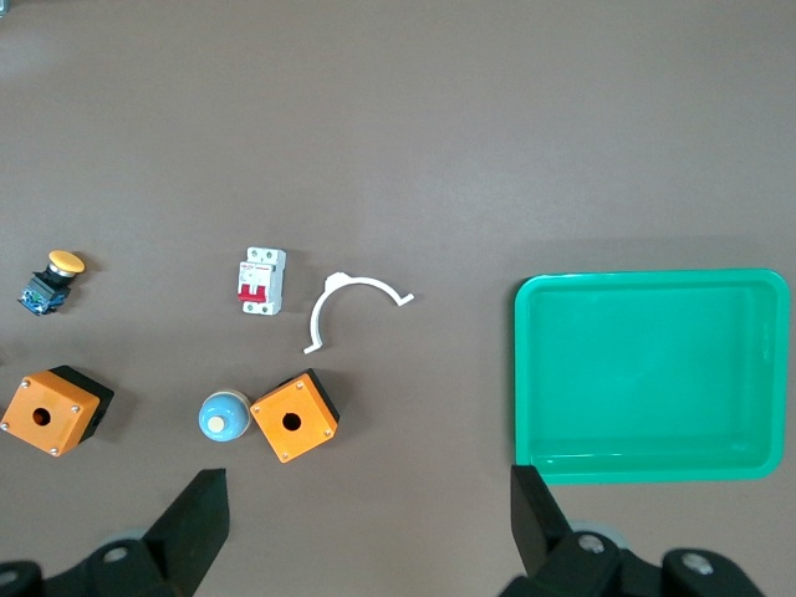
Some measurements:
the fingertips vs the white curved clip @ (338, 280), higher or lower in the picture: Lower.
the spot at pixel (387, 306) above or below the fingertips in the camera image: Above.
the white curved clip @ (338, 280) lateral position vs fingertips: Left by 6.1 centimetres.
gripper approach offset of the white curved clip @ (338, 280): 43.6 centimetres.
